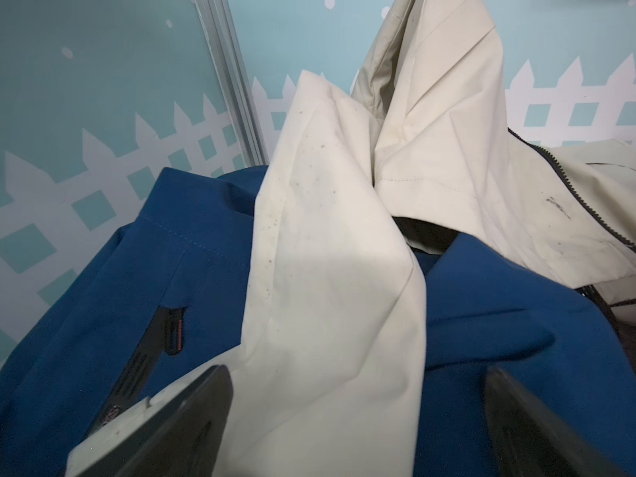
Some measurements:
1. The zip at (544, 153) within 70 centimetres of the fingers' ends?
Yep.
